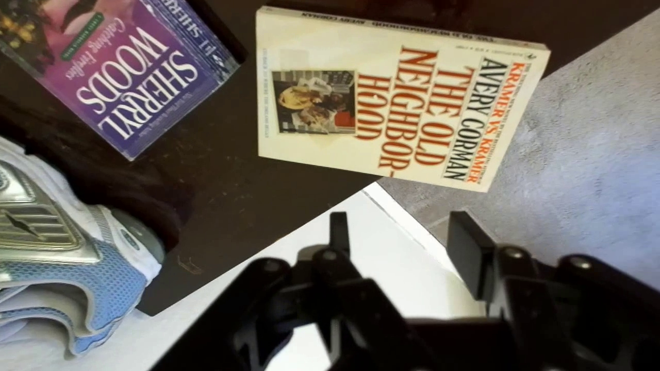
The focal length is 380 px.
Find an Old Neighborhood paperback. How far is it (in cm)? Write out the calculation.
Position in the image: (391, 107)
Edges: (256, 82), (520, 119)
Span in the image = √((520 - 256)² + (119 - 82)²) = 267 px
Physical span ≈ 17.6 cm
Distance = focal length × physical span / span in the image = 380 × 17.6 / 267 = 25.0 cm
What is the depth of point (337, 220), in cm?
15.8
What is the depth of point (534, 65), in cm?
22.2
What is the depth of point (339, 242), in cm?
13.8
